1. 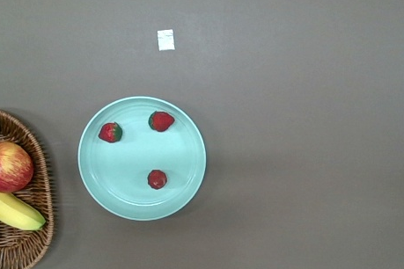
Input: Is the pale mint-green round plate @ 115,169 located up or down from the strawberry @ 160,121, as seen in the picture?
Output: down
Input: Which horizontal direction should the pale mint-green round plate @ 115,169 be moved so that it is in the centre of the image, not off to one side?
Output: right
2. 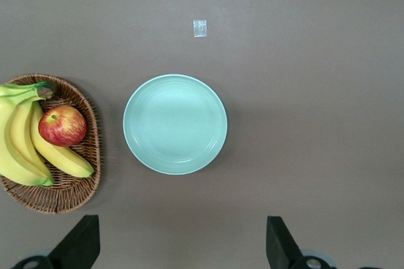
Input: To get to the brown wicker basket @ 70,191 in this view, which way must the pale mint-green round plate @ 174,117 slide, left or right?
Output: left
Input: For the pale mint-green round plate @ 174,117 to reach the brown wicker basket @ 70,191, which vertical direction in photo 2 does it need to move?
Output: down
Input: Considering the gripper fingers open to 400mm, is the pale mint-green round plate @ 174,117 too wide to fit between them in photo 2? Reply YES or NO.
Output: NO
